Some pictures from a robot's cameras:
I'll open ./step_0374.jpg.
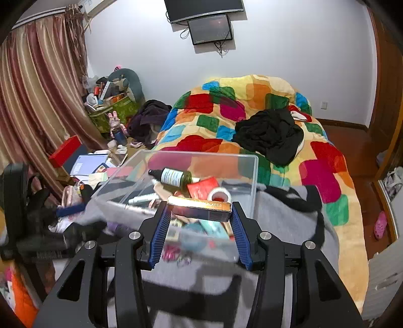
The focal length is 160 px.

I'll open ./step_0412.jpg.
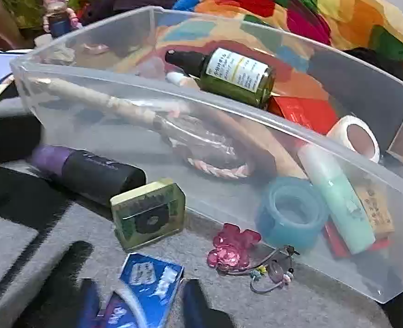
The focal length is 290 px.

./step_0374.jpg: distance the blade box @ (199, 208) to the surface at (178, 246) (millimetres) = 129
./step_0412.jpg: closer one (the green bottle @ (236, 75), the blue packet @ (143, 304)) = blue packet
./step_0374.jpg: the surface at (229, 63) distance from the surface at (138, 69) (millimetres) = 1047
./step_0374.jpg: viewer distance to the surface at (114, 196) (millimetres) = 271
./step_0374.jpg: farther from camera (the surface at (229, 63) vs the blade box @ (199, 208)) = surface at (229, 63)
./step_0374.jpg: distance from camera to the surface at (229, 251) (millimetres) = 158
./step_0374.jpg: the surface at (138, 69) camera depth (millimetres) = 1479
